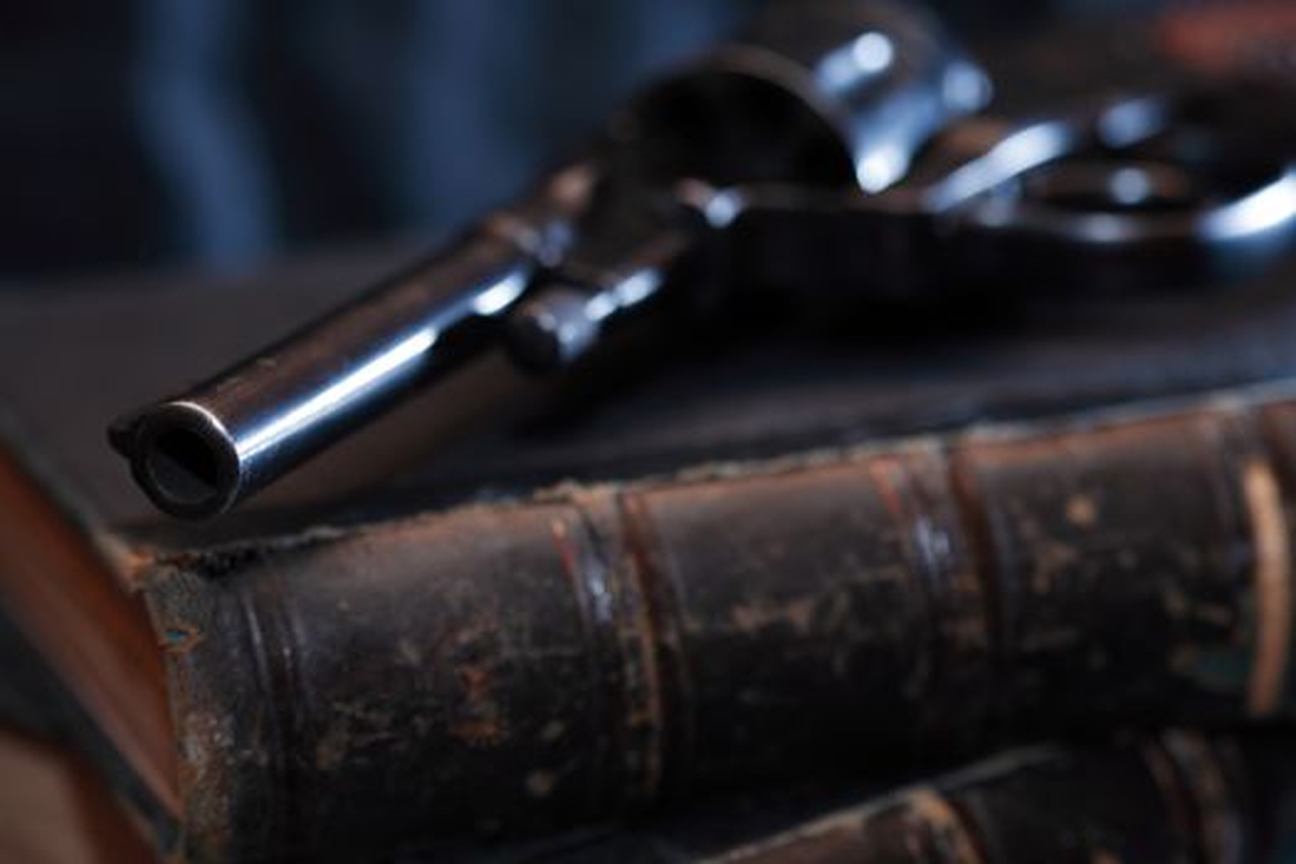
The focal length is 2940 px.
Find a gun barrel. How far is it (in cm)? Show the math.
Position in the image: (322, 381)
Endpoints: (144, 485), (529, 257)
Size in the image = √((529 − 144)² + (485 − 257)²) = 447 px
Actual size ≈ 6.0 cm
Distance from the camera = focal length × actual size ÷ size in the image = 2940 × 6.0 ÷ 447 = 39.5 cm
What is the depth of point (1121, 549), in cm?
44.4
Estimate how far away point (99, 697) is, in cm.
43.1
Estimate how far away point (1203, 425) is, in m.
0.459
